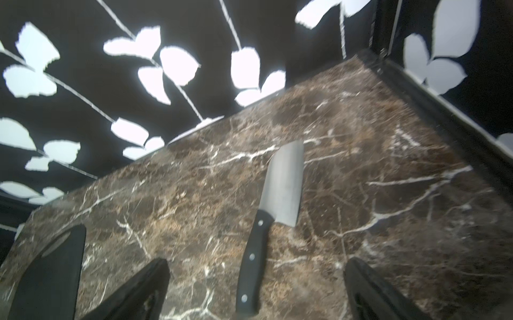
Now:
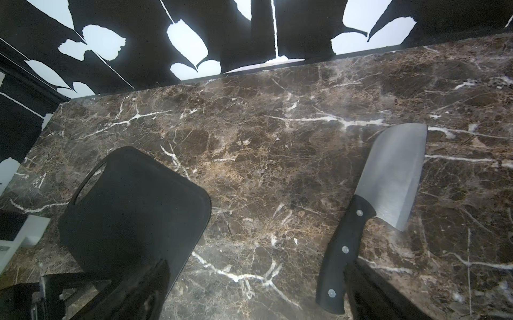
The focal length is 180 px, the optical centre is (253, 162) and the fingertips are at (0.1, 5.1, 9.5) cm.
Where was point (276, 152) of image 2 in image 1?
[205, 195]
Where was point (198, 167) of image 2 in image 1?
[146, 228]
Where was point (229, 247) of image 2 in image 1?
[172, 291]
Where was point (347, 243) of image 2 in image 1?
[253, 251]
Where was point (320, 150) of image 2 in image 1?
[235, 183]
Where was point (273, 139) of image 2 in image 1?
[202, 185]
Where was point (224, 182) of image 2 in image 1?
[167, 234]
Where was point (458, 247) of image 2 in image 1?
[333, 224]
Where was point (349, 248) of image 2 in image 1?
[255, 254]
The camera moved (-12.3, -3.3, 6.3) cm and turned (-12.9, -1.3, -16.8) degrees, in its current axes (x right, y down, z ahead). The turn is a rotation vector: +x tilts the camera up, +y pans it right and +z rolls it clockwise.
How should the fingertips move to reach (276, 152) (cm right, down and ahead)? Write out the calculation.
In image 1: (205, 195)
Lens distortion: small
Corrected for the turn = (205, 195) rotated by (12.9, 1.3, 16.8) degrees = (208, 140)
Parallax in x = 208 - 276 = -68 px
Pixels from centre = 208 - 253 = -45 px
Depth = (focal length * move right - pixels from centre * move ahead) / parallax = (180 * (-12.3) - (-45) * 6.3) / (-68) = (-2214 - (-283.5)) / (-68) = -1930.5 / (-68) = 28.4 cm
Right of the camera = (x - centre x) * depth / focal length = (276 - 253) * 28.4 / 180 = 3.6 cm
Down from the camera = (y - centre y) * depth / focal length = (152 - 162) * 28.4 / 180 = -1.6 cm
From the fingertips = (right, down, depth) - fingertips = (3.6, -1.6, 28.4) - (0.1, 5.1, 9.5) = (3.5, -6.7, 18.9) cm
Would closing now pinch that exact spot? no
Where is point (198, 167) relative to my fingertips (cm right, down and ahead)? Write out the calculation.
In image 1: (146, 228)
Lens distortion: small
Corrected for the turn = (146, 228) rotated by (12.9, 1.3, 16.8) degrees = (147, 154)
Parallax in x = 147 - 198 = -51 px
Pixels from centre = 147 - 253 = -106 px
Depth = (focal length * move right - pixels from centre * move ahead) / parallax = (180 * (-12.3) - (-106) * 6.3) / (-51) = (-2214 - (-667.8)) / (-51) = -1546.2 / (-51) = 30.3 cm
Right of the camera ≈ -9.3 cm
Down from the camera ≈ 0.6 cm
From the fingertips = (right, down, depth) - fingertips = (-9.3, 0.6, 30.3) - (0.1, 5.1, 9.5) = (-9.4, -4.5, 20.8) cm
Would closing now pinch that exact spot? no
